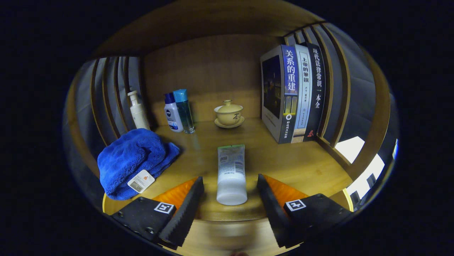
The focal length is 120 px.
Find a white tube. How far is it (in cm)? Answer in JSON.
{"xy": [231, 174], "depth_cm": 13.8}
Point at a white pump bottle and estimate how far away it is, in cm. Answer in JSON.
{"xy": [138, 111], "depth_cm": 28.2}
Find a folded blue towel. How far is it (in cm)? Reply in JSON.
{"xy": [133, 160], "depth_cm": 13.0}
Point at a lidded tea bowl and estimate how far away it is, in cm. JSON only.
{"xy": [229, 113], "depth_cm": 30.8}
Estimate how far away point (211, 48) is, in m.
0.285
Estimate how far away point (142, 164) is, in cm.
14.4
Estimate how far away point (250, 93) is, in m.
0.375
